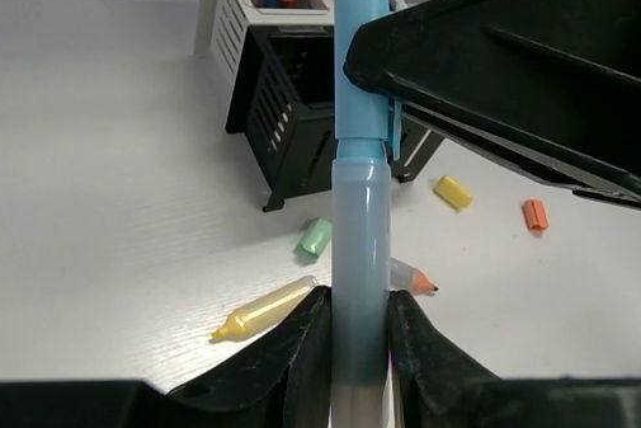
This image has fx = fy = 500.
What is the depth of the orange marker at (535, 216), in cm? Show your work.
True size ≈ 4.2 cm
Endpoints: (531, 200), (540, 232)
Size in pixels = √((540 - 531)² + (232 - 200)²) = 33 px
Distance = focal length × true size / size in pixels = 500 × 4.2 / 33 = 63.6 cm
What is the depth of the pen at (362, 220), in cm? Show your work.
True size ≈ 1.4 cm
Endpoints: (333, 220), (389, 220)
Size in pixels = 389 - 333 = 56 px
Distance = focal length × true size / size in pixels = 500 × 1.4 / 56 = 12.5 cm
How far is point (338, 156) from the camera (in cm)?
12.7
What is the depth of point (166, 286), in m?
0.40
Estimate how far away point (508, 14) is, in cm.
11.5
